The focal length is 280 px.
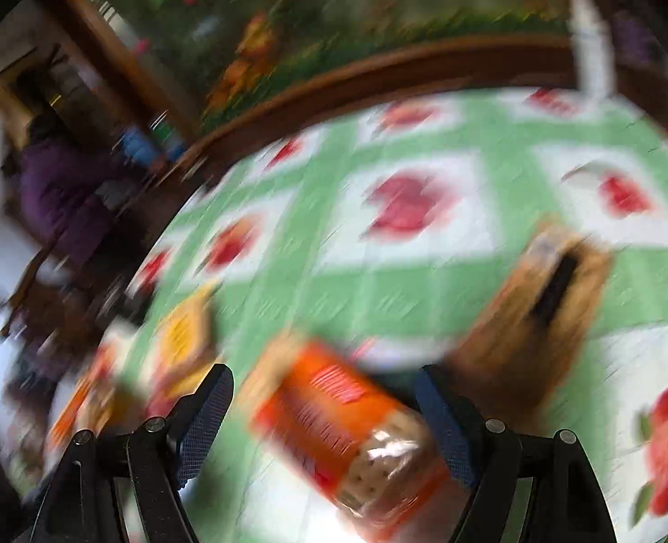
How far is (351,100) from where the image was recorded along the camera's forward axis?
911 millimetres

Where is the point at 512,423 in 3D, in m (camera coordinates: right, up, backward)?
(0.077, -0.063, -0.088)

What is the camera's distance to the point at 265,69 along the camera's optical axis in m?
0.894

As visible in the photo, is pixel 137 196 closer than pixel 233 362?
No

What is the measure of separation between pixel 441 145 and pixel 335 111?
86.0 cm

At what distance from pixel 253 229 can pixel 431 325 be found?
0.754 ft

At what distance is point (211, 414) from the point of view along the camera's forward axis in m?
0.081

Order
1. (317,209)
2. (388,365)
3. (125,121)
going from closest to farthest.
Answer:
1. (388,365)
2. (317,209)
3. (125,121)

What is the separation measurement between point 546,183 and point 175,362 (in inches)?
13.56

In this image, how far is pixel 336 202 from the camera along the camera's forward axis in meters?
0.269

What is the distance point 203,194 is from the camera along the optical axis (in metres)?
0.487

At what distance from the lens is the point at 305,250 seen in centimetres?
24.4

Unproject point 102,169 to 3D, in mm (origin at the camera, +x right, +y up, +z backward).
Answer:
(-1307, 621, -1112)

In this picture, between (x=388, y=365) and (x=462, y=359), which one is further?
(x=388, y=365)

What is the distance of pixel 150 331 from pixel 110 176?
1.502 m

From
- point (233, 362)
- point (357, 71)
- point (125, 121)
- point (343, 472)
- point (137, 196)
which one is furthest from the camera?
point (137, 196)

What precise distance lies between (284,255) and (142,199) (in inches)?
58.10

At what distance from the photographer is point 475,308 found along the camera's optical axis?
147 mm

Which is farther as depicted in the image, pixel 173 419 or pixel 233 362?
pixel 233 362

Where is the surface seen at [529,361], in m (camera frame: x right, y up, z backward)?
(0.089, -0.039, -0.099)

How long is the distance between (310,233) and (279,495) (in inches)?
8.36

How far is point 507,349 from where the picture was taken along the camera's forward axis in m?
0.108

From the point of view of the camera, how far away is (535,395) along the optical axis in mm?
89
